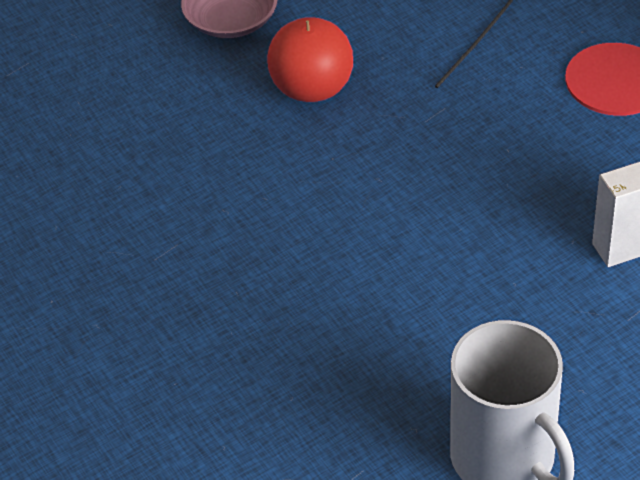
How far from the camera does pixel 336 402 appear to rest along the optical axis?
1.352m

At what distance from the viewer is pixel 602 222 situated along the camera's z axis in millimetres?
1408

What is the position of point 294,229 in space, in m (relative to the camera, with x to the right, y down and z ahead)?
(-0.022, -0.009, 1.473)

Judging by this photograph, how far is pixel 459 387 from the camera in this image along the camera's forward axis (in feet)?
4.005

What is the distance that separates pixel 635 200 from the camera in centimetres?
137.6

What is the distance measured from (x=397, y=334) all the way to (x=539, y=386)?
0.148 meters

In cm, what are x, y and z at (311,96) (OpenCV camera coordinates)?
(-0.8, -12.7, 154.3)

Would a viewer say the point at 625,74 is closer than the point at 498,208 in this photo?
No

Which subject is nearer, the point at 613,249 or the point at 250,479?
the point at 250,479

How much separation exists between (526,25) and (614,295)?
0.333 metres

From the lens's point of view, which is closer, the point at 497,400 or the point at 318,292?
the point at 497,400

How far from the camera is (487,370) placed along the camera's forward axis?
1294mm

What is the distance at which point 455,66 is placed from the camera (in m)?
1.592

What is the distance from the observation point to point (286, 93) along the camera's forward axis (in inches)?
61.07

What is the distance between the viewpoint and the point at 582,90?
156.1 cm

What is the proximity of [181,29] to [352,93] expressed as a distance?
0.188 meters

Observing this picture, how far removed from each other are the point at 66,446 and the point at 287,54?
0.410m

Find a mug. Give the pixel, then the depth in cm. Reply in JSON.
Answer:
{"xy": [507, 430], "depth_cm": 122.5}
